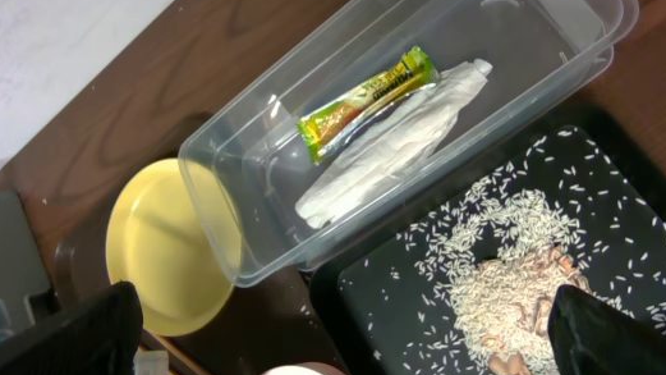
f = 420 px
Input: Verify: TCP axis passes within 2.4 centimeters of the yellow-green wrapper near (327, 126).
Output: no
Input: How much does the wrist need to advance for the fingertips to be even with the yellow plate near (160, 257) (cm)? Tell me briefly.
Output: About 30.6 centimeters along the axis.
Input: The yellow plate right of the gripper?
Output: no
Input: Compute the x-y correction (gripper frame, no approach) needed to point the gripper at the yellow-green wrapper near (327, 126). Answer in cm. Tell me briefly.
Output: Move the gripper 1.3 centimeters left and 5.2 centimeters down.
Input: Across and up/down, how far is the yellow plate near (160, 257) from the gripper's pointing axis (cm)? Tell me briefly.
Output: Move the gripper 20.3 centimeters left and 21.2 centimeters down.
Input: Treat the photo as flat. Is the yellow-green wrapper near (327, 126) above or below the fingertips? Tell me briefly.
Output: The yellow-green wrapper near (327, 126) appears above the fingertips in the photo.
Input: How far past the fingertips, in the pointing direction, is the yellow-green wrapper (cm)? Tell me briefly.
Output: The yellow-green wrapper is 29.0 centimeters ahead.
